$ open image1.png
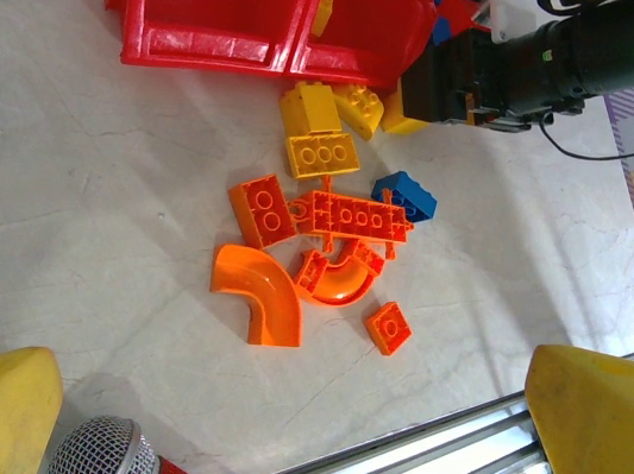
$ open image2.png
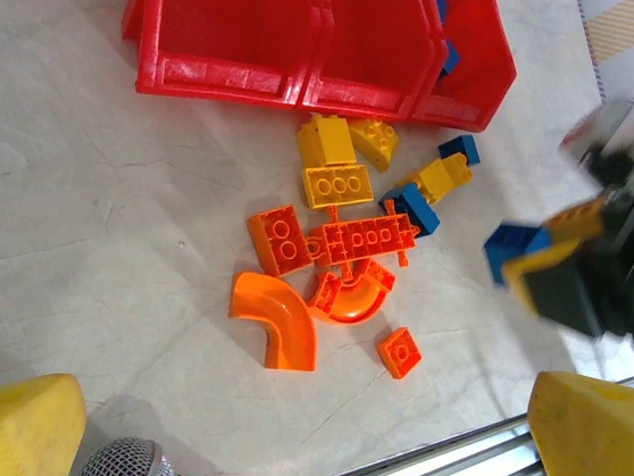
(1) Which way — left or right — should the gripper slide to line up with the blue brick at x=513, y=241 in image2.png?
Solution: right
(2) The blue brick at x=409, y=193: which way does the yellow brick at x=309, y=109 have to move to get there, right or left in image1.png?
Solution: right
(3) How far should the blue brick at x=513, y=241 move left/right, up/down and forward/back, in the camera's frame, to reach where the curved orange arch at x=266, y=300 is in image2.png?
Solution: left 17.5 cm / down 4.2 cm / forward 0.3 cm
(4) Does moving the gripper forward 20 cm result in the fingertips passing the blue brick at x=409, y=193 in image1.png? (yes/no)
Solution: no
